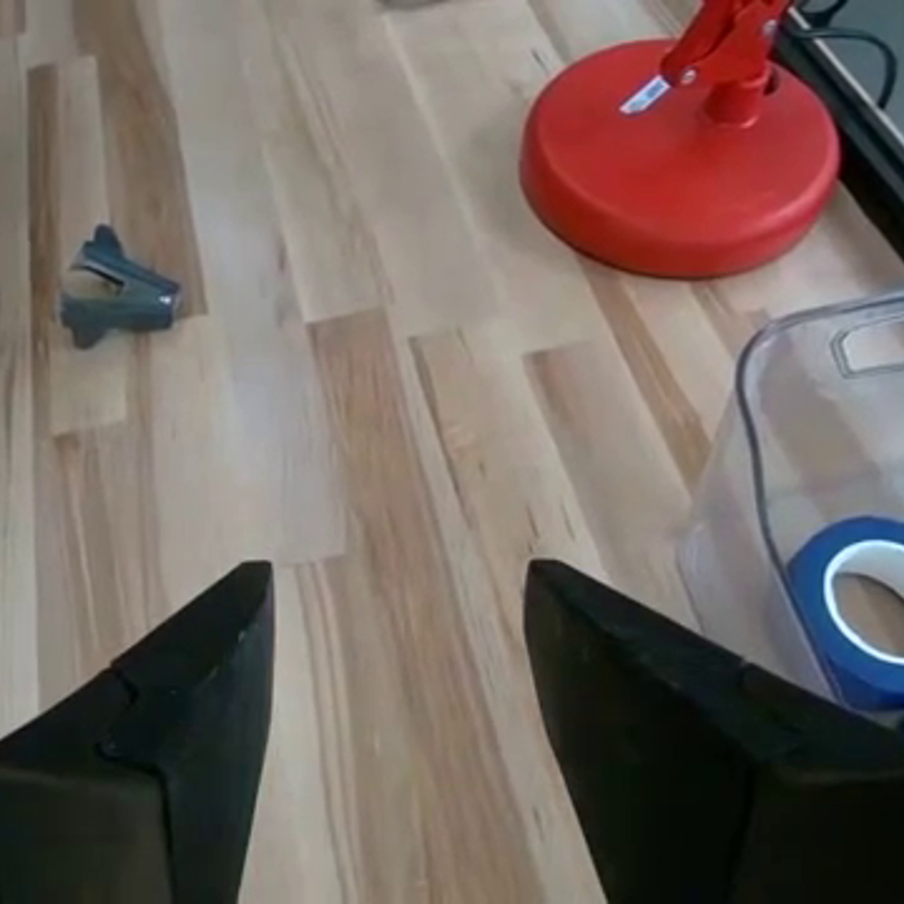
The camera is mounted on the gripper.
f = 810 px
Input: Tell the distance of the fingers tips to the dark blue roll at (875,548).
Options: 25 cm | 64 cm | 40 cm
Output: 25 cm
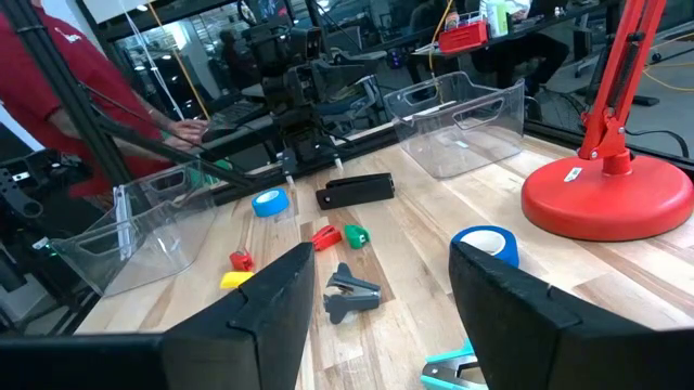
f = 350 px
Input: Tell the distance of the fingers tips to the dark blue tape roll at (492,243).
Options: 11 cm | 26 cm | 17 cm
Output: 26 cm
